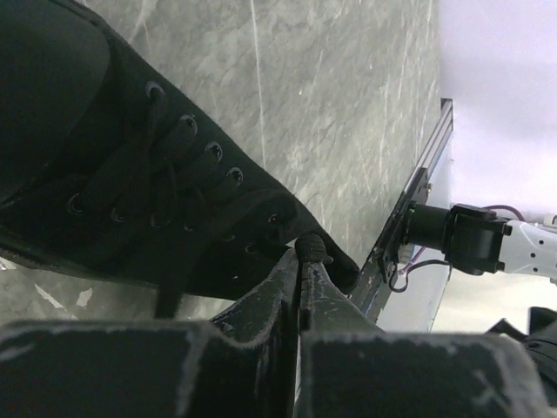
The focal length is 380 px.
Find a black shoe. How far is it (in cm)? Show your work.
Position in the image: (110, 191)
Endpoints: (40, 267), (191, 102)
Size in pixels = sqrt((191 - 40)**2 + (267 - 102)**2) = 224 px
True size ~ 8.4 cm
Depth = focal length * true size / size in pixels = 380 * 8.4 / 224 = 14.2 cm
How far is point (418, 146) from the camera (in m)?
0.586
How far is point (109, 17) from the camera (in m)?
0.161
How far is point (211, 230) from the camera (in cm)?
17.3
